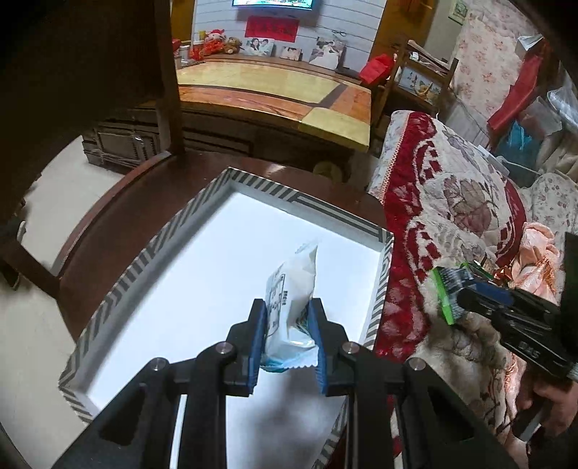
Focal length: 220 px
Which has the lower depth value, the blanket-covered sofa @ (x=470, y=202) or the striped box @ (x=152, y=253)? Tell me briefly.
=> Closer: the striped box
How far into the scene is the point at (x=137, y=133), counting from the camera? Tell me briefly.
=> Looks like 63.1 cm.
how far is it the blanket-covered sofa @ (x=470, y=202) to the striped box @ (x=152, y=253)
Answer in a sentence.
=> I get 60.0 cm.
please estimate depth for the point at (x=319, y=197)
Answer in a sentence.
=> It's 31.1 cm away.
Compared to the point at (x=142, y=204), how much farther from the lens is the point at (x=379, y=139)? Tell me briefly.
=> Looks like 97.0 cm.
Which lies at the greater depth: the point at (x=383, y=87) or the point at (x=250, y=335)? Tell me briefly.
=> Probably the point at (x=383, y=87).
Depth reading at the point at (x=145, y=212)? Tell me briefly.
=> Maybe 25.8 cm.
